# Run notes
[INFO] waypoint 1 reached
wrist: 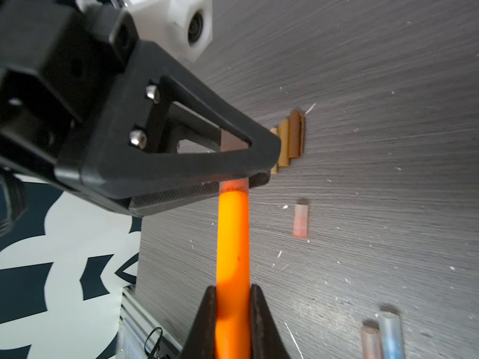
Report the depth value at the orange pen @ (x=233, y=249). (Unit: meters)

0.085 m

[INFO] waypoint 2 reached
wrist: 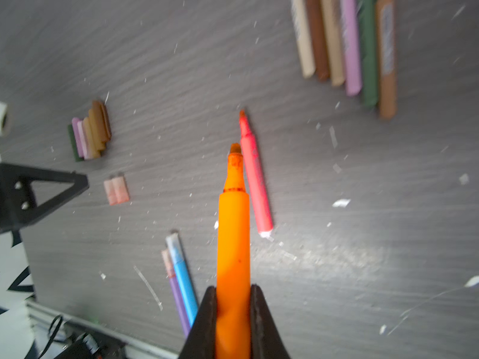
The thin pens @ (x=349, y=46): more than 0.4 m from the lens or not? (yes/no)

no

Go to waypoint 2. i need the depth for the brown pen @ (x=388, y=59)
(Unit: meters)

0.152 m

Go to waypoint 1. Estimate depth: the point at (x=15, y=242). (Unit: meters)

0.420 m

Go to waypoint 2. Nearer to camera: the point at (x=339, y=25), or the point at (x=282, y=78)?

the point at (x=339, y=25)

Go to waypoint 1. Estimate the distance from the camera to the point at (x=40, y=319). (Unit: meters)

0.451 m

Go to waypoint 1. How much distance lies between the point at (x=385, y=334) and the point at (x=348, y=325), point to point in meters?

0.033 m

